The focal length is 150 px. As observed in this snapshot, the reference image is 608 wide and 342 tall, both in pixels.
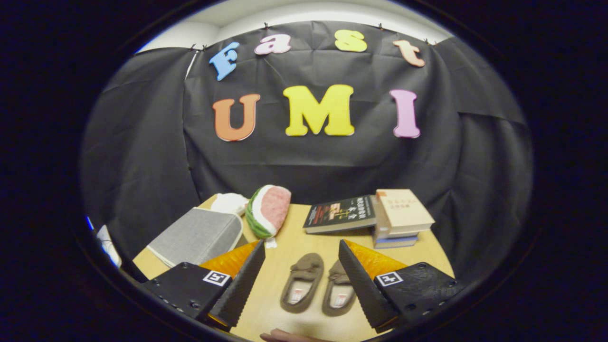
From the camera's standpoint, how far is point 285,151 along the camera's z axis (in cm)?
81.4

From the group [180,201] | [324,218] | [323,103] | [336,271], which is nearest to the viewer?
[336,271]

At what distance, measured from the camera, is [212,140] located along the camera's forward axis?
0.851 m

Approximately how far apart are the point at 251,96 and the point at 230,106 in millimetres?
163

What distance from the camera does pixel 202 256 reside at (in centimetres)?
21.8

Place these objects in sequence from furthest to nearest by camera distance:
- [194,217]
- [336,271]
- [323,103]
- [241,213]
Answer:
[323,103]
[241,213]
[194,217]
[336,271]

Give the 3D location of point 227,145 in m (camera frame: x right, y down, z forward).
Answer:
(-0.504, -0.203, 0.850)

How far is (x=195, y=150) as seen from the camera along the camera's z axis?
877mm

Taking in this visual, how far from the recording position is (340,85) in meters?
0.663

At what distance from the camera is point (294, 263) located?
38.3cm

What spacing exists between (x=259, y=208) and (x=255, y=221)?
5.9 cm

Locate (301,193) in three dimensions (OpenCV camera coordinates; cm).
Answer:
(-4.0, 12.9, 87.0)

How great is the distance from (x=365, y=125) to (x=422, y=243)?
2.198 feet

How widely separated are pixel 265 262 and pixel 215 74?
4.240 ft

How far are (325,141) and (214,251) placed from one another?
0.712 metres

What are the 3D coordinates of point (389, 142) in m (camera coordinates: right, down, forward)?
(0.424, -0.188, 0.710)

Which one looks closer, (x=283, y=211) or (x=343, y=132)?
(x=283, y=211)

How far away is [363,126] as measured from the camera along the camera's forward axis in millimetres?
714

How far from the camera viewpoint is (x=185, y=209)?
0.844 metres

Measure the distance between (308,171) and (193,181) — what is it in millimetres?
892

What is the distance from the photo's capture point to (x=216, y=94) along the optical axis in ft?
2.476

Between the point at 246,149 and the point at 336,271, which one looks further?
the point at 246,149

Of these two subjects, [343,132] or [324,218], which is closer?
[324,218]
